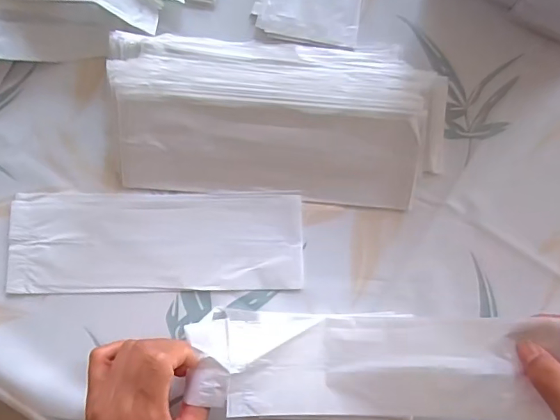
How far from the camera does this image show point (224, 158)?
0.41 m

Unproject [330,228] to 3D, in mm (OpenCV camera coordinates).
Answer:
(44, 16, 413)

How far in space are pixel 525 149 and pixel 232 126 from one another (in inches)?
10.46

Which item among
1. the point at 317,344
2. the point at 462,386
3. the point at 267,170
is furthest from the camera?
the point at 267,170

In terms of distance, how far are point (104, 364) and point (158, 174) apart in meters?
0.16

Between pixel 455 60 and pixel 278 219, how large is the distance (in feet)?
0.74

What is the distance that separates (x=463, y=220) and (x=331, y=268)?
12.4 centimetres

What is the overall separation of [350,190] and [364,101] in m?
0.08

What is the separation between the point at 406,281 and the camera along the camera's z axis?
40.8cm

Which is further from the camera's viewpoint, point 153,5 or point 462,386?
point 153,5

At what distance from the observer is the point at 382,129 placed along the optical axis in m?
0.40

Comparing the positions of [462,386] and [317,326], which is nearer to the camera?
[462,386]

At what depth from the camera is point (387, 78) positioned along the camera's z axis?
0.41 m

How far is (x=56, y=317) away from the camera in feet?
1.29

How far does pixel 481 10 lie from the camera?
46.4cm

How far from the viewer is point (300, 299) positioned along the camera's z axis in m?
0.40

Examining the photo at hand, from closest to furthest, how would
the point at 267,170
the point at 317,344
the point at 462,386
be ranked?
the point at 462,386 → the point at 317,344 → the point at 267,170

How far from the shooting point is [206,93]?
0.40m

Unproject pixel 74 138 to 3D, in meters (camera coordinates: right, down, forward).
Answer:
(-0.187, -0.065, 0.423)

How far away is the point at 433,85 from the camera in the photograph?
1.324 feet

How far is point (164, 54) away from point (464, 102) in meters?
0.27

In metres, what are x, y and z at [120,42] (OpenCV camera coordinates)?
(-0.135, -0.142, 0.398)

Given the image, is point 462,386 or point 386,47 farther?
point 386,47
